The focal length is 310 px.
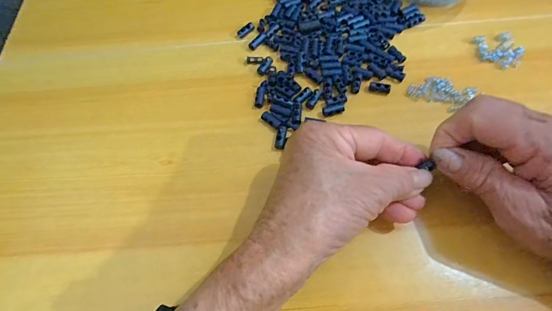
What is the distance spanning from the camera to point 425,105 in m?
0.27

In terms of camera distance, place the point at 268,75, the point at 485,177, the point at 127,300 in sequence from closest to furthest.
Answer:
the point at 485,177, the point at 127,300, the point at 268,75

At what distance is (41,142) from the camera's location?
27.4 cm

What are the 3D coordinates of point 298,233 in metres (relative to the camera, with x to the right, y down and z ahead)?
(0.012, 0.040, 0.164)

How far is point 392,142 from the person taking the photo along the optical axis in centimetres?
20.8

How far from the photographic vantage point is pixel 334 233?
168 millimetres

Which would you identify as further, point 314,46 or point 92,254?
point 314,46

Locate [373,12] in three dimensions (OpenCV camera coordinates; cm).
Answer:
(9.8, -14.3, 31.5)

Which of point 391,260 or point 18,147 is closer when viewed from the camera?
point 391,260

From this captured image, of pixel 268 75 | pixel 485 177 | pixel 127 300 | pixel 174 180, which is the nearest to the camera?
pixel 485 177

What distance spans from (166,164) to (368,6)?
250mm

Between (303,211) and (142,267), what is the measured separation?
132mm

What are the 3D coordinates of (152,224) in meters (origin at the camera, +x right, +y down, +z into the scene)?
(-0.092, 0.051, 0.235)

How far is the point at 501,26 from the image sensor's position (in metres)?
0.30

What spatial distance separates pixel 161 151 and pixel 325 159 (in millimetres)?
152

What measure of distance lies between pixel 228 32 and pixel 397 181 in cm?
22.6

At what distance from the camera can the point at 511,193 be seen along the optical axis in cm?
17.8

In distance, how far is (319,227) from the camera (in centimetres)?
16.5

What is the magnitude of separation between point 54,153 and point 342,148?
24.2cm

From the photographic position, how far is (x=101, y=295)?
21.8 centimetres

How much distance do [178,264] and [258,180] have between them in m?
0.08

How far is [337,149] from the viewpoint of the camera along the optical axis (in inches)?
7.38

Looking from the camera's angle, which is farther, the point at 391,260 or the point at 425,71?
the point at 425,71
